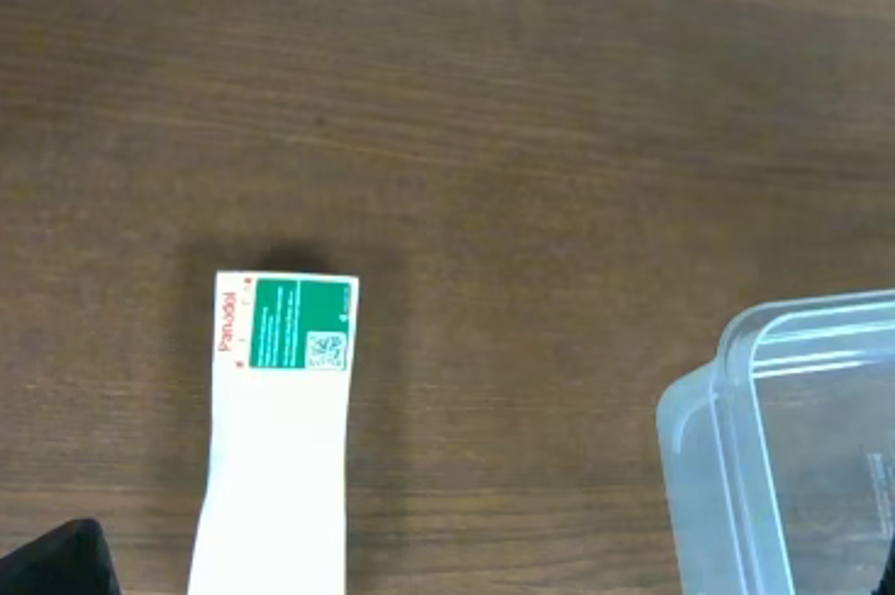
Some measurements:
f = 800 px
Camera-to-green label seen at [301, 325] range? Tell me briefly. Answer: Depth: 0.283 m.
Determine whether the gripper is lined up with the green label seen at [301, 325] to a tolerance of 0.04 m. Answer yes or no. Answer: no
